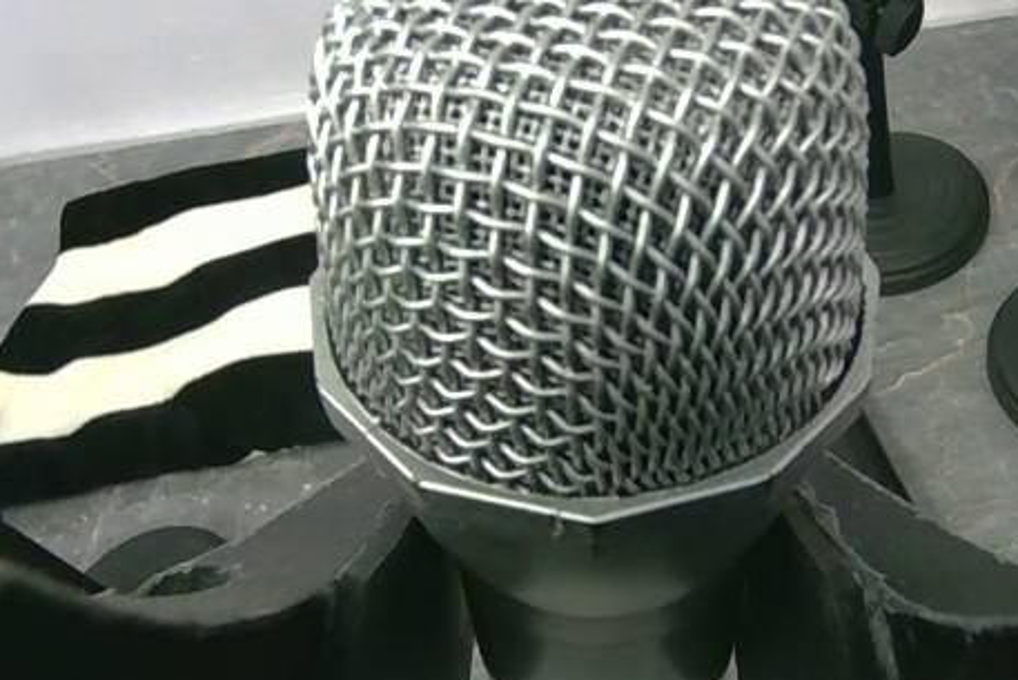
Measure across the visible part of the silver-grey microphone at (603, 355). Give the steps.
Real size ≈ 4.7 cm
Edge pixels: (317, 355), (867, 355)
Size in pixels = 867 - 317 = 550 px
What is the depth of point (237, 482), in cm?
53.2
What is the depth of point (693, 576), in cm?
8.8
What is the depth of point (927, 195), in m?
0.51
